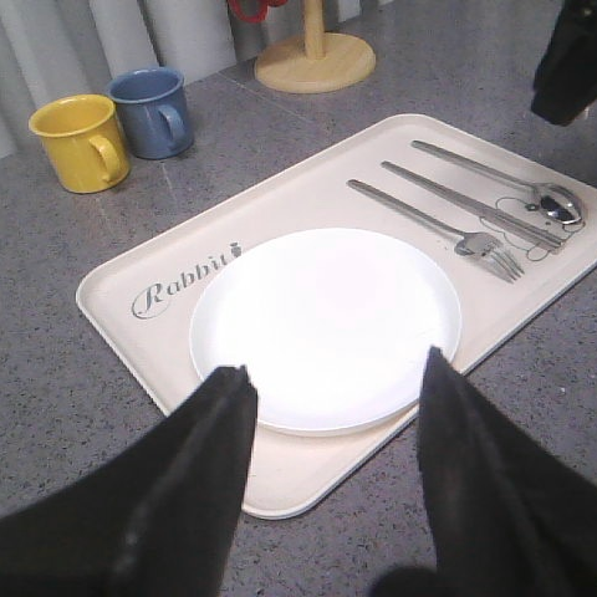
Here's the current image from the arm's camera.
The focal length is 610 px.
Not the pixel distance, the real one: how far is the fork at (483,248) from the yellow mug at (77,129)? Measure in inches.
15.6 in
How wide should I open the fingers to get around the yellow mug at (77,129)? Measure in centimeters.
6.6 cm
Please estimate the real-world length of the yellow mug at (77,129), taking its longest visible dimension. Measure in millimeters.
93 mm
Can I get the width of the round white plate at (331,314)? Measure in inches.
7.0 in
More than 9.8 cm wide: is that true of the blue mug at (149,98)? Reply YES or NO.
NO
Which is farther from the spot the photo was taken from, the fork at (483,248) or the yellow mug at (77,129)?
the yellow mug
